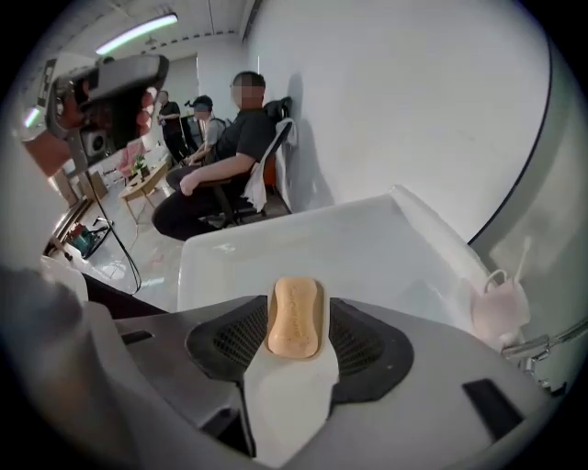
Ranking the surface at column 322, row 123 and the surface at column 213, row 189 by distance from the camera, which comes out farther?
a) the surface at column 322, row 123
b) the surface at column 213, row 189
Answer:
b
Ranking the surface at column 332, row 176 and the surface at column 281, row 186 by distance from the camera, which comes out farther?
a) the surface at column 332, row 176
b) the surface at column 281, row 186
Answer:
b
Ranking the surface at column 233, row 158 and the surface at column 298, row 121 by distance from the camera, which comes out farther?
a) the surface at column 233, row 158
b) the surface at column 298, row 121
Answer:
b
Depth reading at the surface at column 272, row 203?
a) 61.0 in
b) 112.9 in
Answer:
a
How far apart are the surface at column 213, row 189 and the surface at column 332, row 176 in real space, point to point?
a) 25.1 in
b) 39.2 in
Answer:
a
